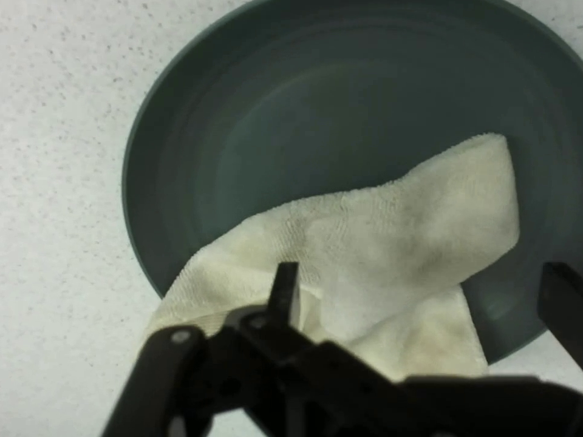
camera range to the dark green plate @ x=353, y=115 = 22.9 cm
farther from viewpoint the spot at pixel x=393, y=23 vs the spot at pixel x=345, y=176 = the spot at pixel x=345, y=176
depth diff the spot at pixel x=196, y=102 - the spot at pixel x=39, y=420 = -20.7 cm
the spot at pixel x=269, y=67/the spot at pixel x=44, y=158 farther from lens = the spot at pixel x=44, y=158
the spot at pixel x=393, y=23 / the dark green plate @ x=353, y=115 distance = 4.8 cm
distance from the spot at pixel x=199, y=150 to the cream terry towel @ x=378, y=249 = 11.0 cm
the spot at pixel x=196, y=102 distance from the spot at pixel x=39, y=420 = 36.7 cm
